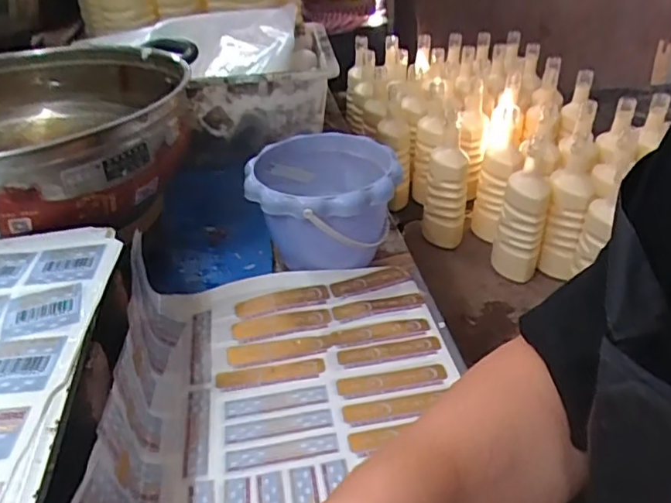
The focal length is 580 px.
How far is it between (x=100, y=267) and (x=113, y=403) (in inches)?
3.74

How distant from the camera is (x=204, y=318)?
550 millimetres

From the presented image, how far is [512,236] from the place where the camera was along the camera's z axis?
99.8cm

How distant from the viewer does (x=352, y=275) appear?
59.6 cm

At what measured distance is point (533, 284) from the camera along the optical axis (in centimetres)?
103.3

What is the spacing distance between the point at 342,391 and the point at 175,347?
0.161 m

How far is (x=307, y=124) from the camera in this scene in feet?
2.764

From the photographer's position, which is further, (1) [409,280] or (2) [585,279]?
(1) [409,280]

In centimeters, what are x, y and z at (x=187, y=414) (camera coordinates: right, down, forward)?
(-12.1, 13.3, 47.5)

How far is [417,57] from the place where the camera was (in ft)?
5.088

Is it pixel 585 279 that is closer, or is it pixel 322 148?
pixel 585 279

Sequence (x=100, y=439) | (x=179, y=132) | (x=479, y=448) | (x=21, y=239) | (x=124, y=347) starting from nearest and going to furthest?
(x=479, y=448) < (x=100, y=439) < (x=124, y=347) < (x=21, y=239) < (x=179, y=132)

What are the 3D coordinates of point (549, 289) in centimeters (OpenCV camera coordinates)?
(38.1, 6.7, 102.4)

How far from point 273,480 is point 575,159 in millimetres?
763

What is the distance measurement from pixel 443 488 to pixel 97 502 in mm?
223

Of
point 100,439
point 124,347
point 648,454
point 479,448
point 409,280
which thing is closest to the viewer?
point 648,454

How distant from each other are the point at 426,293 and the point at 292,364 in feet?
0.534

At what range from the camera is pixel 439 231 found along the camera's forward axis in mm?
1171

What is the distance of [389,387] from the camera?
486 millimetres

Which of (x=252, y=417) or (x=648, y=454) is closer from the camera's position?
(x=648, y=454)

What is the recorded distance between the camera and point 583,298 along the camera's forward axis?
0.366 meters

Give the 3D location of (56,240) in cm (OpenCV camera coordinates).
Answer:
(-21.1, -0.9, 44.3)

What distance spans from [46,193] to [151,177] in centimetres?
9.0
